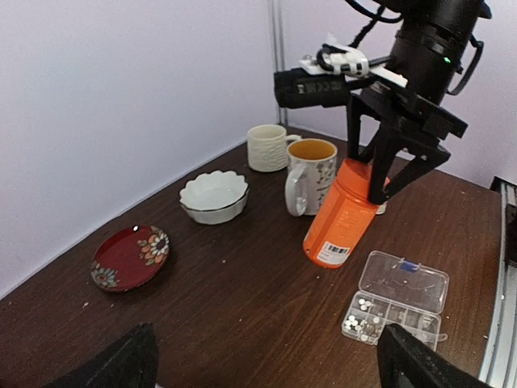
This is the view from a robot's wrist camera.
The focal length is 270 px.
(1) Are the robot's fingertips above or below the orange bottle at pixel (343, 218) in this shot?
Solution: Below.
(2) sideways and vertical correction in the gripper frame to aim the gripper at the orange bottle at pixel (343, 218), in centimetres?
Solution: Right 7.1 centimetres, down 3.0 centimetres.
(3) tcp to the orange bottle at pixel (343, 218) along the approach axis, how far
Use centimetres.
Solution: 16.0 centimetres.
